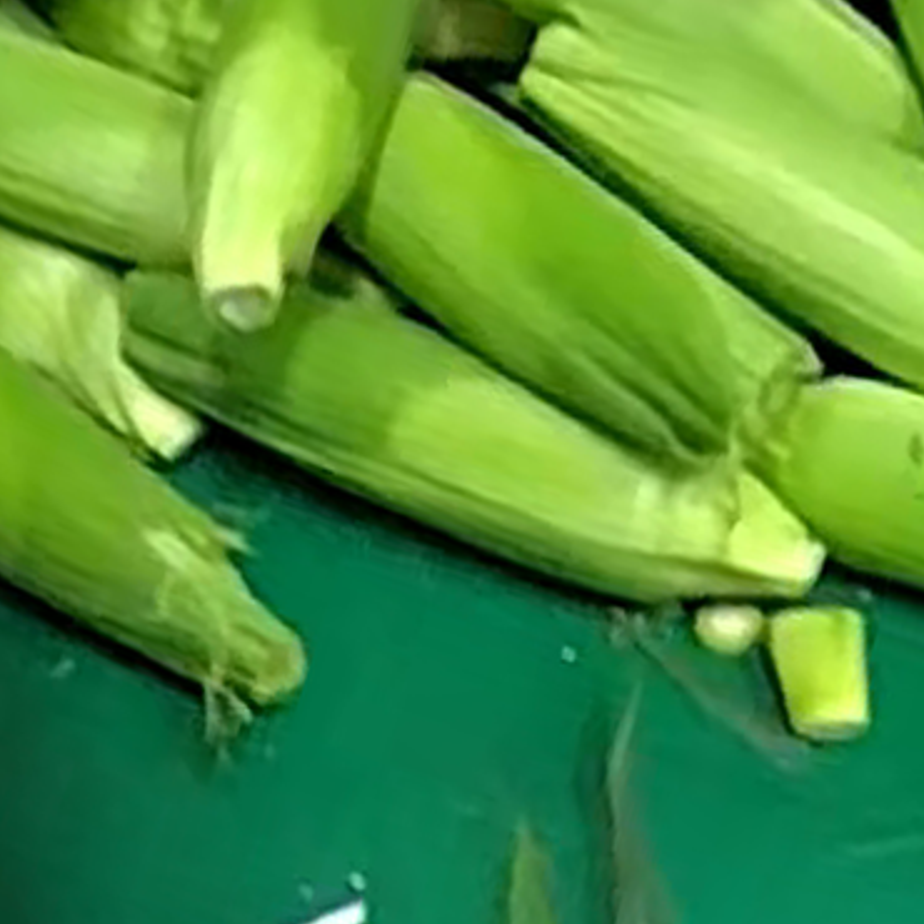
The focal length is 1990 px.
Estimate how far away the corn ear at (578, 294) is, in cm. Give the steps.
Edges: (380, 145), (773, 431)
Physical size ≈ 14.8 cm
Size in pixels = √((773 - 380)² + (431 - 145)²) = 486 px
Distance from the camera = focal length · physical size / size in pixels = 1990 · 14.8 / 486 = 60.6 cm
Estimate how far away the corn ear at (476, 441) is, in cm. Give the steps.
Edges: (125, 281), (801, 597)
Physical size ≈ 23.4 cm
Size in pixels = √((801 - 125)² + (597 - 281)²) = 746 px
Distance from the camera = focal length · physical size / size in pixels = 1990 · 23.4 / 746 = 62.4 cm
